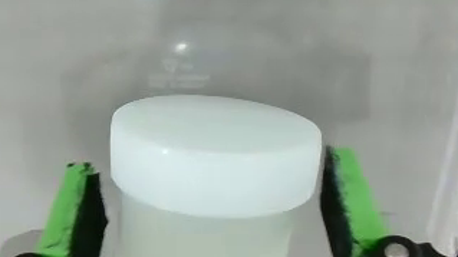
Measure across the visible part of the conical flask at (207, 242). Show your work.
Real span ~ 4.3 cm
Edges: (120, 233), (288, 251)
Span in the image = sqrt((288 - 120)**2 + (251 - 233)**2) = 169 px
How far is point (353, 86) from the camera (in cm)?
15.4
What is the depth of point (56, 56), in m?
0.153
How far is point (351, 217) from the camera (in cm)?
11.1
